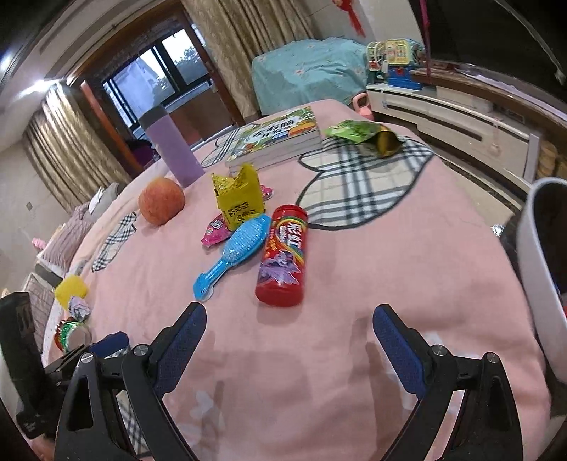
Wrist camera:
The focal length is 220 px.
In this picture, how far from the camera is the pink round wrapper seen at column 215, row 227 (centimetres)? It's about 24.3 centimetres away.
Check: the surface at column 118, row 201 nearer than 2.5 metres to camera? Yes
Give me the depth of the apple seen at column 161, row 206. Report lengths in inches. It's 13.2 inches away.
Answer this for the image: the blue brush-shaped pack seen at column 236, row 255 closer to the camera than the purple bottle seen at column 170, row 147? Yes
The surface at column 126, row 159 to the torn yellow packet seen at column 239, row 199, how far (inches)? Estimated: 104.6 inches.
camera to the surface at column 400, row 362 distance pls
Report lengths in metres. About 0.075 metres.
